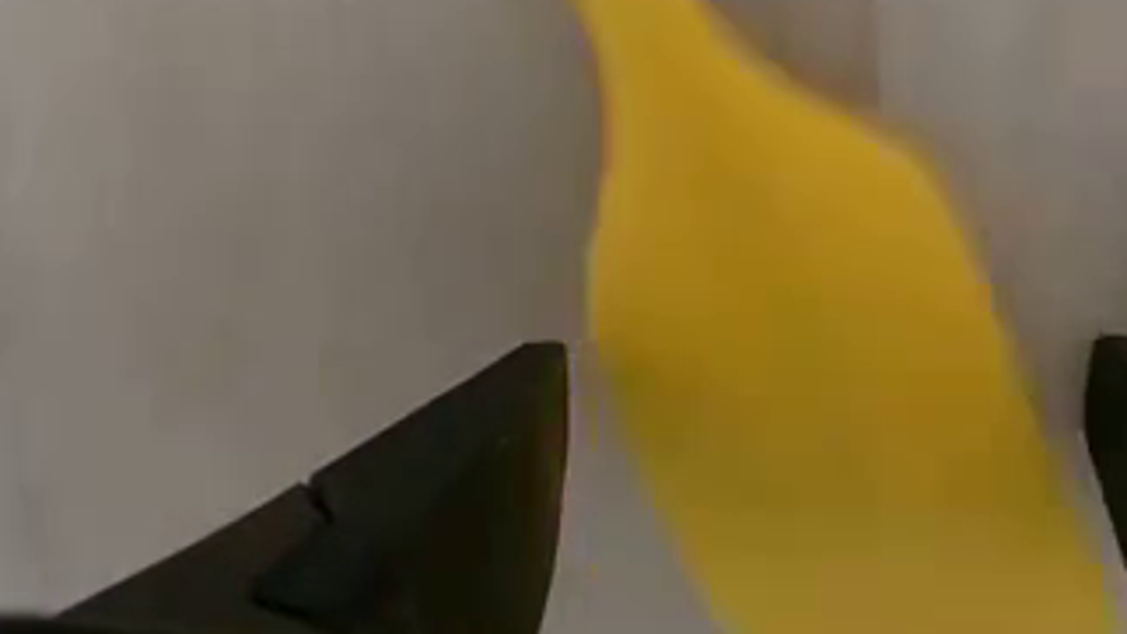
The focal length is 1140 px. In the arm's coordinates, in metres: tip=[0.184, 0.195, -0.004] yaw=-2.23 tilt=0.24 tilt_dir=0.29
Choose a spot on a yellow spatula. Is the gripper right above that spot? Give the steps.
Yellow spatula: at (782, 380)
Where the gripper would land: (829, 375)
Gap right in the picture ≈ -0.005 m
Gap up in the picture ≈ -0.001 m
Picture right, in the arm's axes = (cos(yaw), sin(yaw)) = (cos(-2.23), sin(-2.23)) = (-0.612, -0.790)
Picture up, in the arm's axes = (-sin(yaw), cos(yaw)) = (0.790, -0.612)
Move = gap right × picture right + gap up × picture up = -0.005 × (-0.612, -0.790) + (-0.001) × (0.790, -0.612) = (0.002, 0.005) m
Target = tip + move = (0.184, 0.195) + (0.002, 0.005) = (0.186, 0.200) m
Distance to move = √(0.002² + 0.005²) = 0.005 m
Lined up (within 0.02 m)? 0.005 < 0.02, so yes
